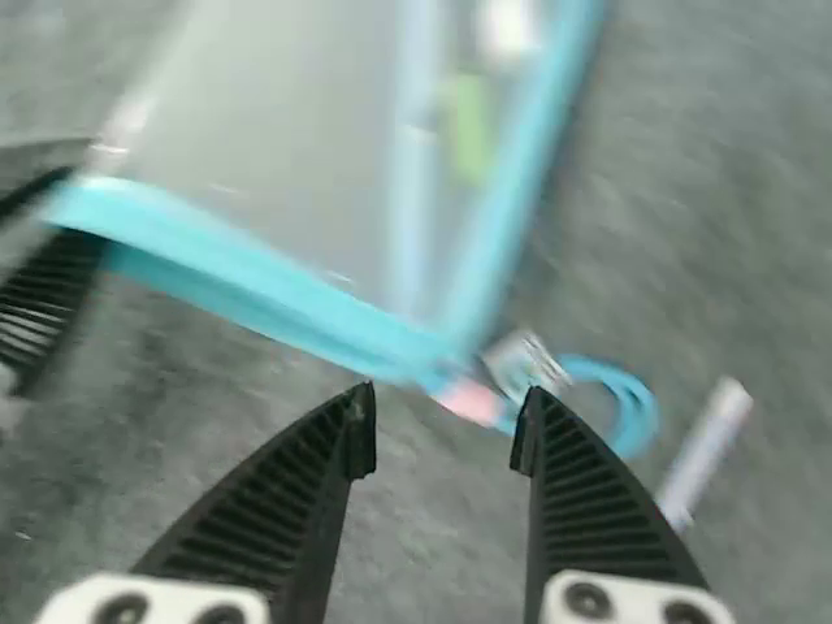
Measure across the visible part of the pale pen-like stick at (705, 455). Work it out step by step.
True span ≈ 2.1 cm
Endpoints: (683, 443), (719, 463)
Span in pixels = sqrt((719 - 683)^2 + (463 - 443)^2) = 41 px
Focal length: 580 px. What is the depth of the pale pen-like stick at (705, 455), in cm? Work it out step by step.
Distance from the camera = focal length * true span / span in pixels = 580 * 2.1 / 41 = 29.7 cm
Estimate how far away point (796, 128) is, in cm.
26.7
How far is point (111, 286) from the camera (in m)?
0.256
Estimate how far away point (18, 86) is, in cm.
24.4
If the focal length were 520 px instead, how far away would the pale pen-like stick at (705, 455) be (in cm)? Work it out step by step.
Distance from the camera = focal length * true span / span in pixels = 520 * 2.1 / 41 = 26.6 cm
